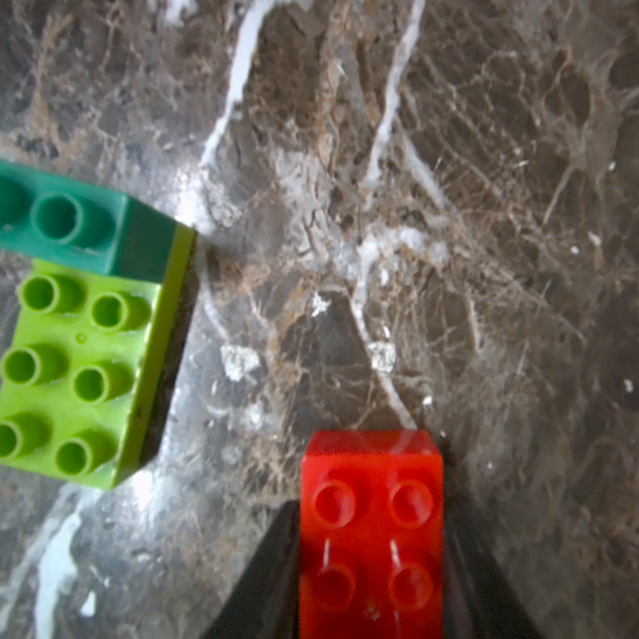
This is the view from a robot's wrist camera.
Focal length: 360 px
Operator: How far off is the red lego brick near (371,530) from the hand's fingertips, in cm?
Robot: 1.8 centimeters
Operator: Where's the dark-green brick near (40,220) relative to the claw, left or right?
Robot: left
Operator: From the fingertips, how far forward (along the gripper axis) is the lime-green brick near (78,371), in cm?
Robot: 0.6 centimeters
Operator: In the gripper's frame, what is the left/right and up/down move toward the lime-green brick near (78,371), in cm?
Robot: left: 6.9 centimeters and up: 3.9 centimeters
